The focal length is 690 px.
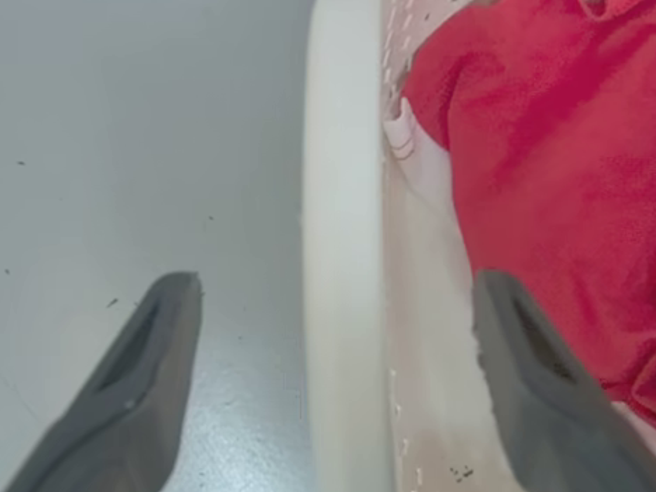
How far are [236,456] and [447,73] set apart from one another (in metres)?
0.151

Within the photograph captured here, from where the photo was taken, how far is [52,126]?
0.244m

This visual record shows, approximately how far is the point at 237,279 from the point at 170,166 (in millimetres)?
47

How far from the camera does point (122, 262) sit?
0.248 meters

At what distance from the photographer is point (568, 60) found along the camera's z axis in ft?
0.664

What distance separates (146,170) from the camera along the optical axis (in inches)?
9.66

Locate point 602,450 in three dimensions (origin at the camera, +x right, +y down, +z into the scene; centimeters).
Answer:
(2.8, 2.1, 7.1)

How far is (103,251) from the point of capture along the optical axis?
0.811 ft

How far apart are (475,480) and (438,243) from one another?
7.6 centimetres

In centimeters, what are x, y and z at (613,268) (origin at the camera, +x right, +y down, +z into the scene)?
(8.7, 0.7, 20.8)

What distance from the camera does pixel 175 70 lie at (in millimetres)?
243

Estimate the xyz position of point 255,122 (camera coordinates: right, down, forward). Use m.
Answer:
(-0.026, -0.044, 0.243)

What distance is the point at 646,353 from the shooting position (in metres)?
0.208

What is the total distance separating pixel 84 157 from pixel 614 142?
17.9cm

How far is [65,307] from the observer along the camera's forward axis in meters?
0.248

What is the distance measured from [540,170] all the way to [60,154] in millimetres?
166

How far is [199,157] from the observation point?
9.63 inches
